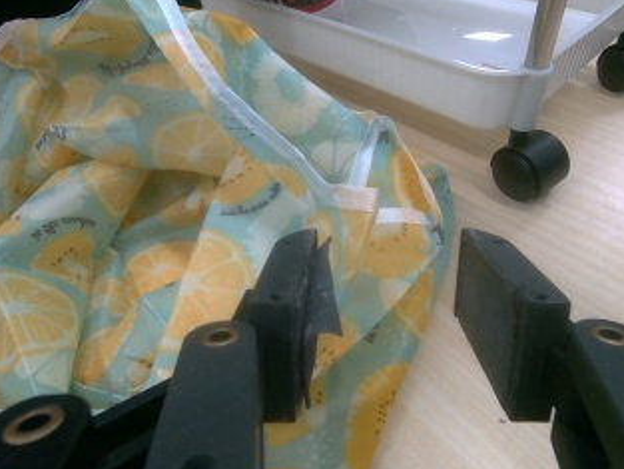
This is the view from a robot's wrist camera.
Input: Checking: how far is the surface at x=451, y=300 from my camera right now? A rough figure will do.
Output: About 0.21 m.
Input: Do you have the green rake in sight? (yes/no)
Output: No.
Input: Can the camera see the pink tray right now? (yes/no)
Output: No.
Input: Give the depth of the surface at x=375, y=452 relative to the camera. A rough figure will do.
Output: About 0.17 m.
